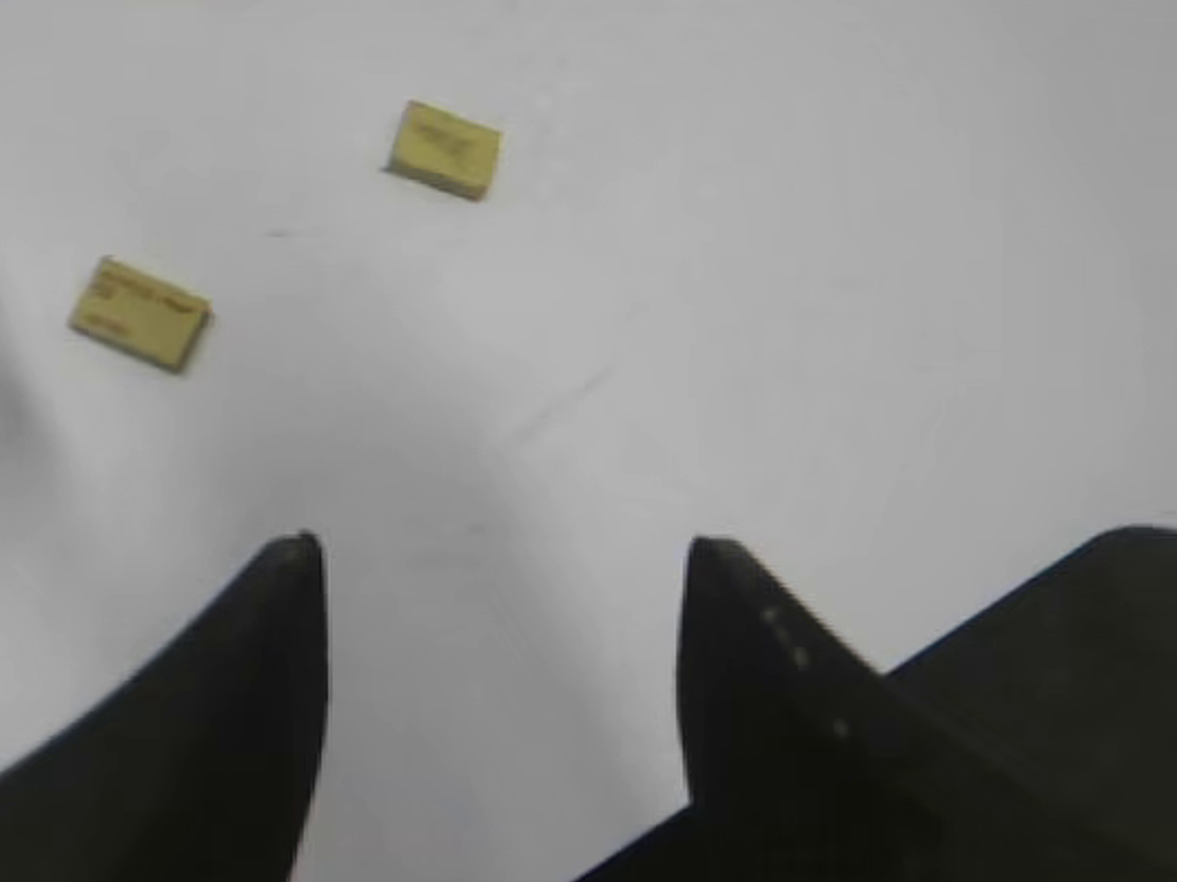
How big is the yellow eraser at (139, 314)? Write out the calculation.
Actual size ≈ 3.3 cm
Opposite edges: (84, 290), (196, 339)
Size in pixels = sqrt((196 - 84)^2 + (339 - 290)^2) = 122 px
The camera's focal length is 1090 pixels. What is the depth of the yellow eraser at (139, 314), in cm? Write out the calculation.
Depth = focal length * actual size / size in pixels = 1090 * 3.3 / 122 = 29.5 cm
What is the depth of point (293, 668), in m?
0.102
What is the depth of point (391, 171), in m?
0.335
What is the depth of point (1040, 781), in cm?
33.5
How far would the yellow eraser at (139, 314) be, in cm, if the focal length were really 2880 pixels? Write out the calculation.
Depth = focal length * actual size / size in pixels = 2880 * 3.3 / 122 = 77.9 cm
